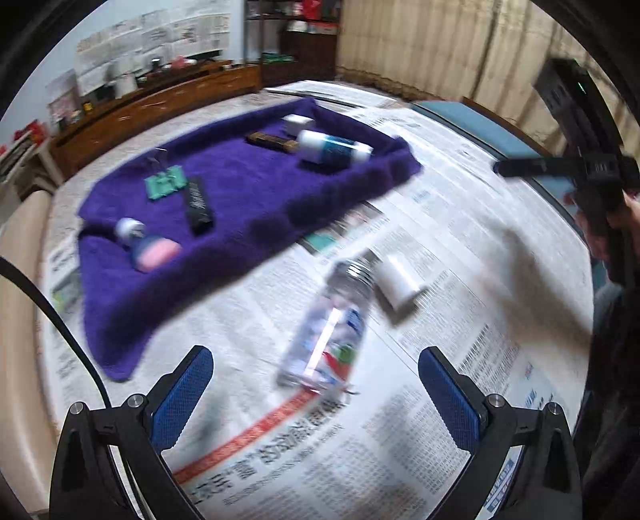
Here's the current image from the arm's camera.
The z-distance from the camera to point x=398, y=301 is 15.4 cm.
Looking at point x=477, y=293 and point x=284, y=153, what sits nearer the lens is point x=477, y=293.
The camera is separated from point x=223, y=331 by 15.2 cm.
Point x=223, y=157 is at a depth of 26.2 cm.
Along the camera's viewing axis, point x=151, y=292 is 13.0 cm out.
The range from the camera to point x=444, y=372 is 8.3 cm.
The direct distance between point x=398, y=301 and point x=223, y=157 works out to 25.9 cm.
